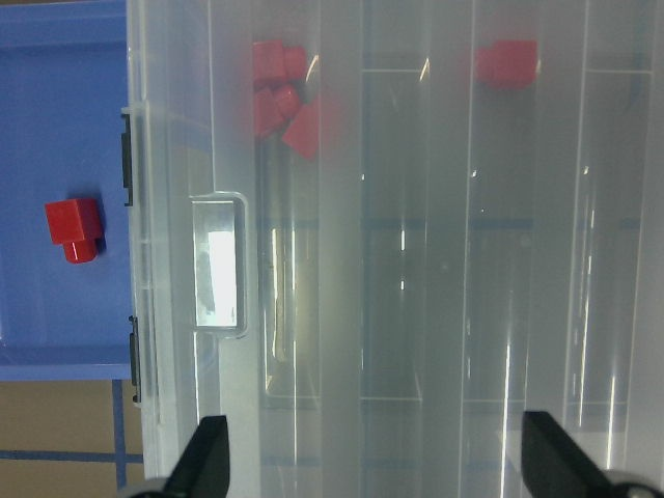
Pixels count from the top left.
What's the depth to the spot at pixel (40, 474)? approx. 48 cm
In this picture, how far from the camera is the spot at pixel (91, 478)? approx. 48 cm
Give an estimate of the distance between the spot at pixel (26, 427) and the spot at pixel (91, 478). approx. 8 cm
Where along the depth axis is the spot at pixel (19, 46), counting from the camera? approx. 43 cm
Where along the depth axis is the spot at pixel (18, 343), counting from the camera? approx. 46 cm
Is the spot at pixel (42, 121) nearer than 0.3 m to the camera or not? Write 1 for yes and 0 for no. 0
